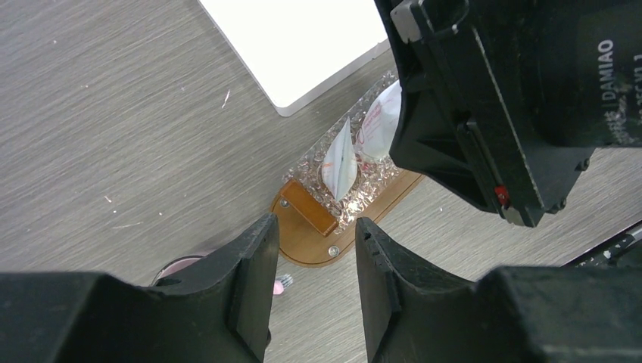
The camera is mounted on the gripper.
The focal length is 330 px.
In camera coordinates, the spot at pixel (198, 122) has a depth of 0.399 m.
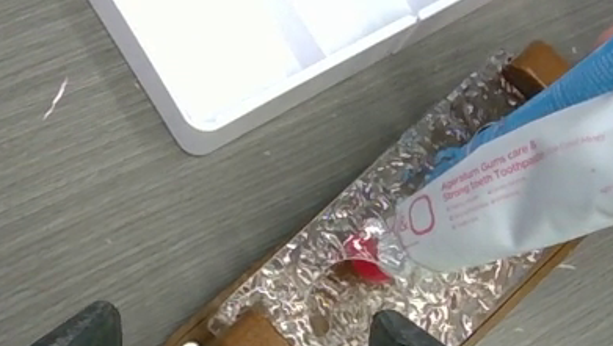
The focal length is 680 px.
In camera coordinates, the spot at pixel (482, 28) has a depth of 0.428 m.
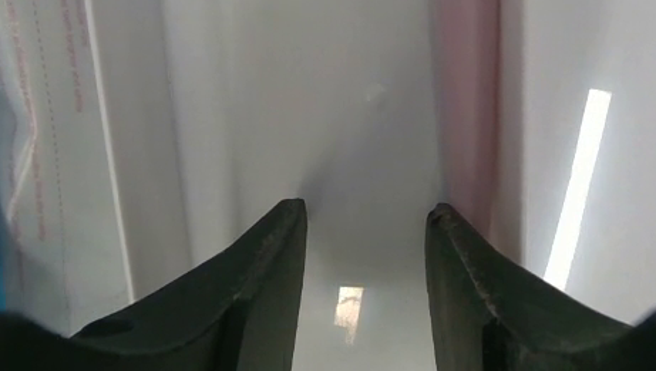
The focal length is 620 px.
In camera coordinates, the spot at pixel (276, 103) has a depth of 0.148 m.
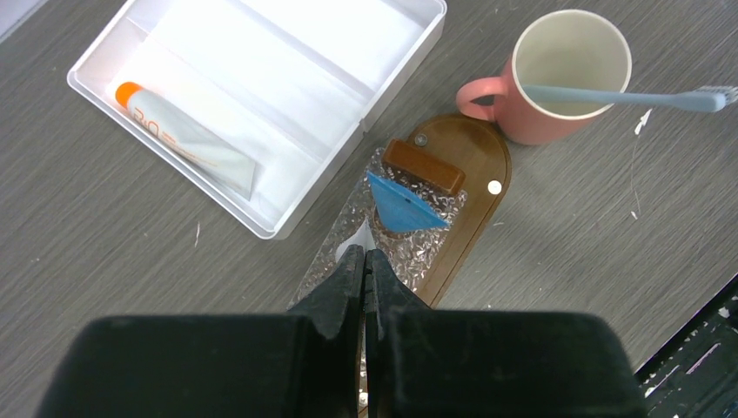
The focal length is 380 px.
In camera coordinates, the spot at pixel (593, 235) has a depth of 0.347 m.
